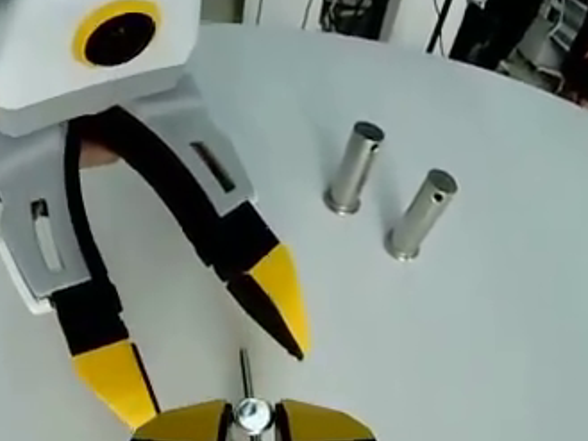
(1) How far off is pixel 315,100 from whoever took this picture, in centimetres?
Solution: 34.6 centimetres
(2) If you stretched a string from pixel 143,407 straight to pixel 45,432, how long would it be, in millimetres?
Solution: 85 millimetres
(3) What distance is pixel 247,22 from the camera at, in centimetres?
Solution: 181.8 centimetres
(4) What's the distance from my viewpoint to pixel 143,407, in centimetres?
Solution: 10.7 centimetres
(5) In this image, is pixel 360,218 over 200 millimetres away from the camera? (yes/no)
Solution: Yes
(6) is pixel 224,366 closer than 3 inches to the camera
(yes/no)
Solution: No
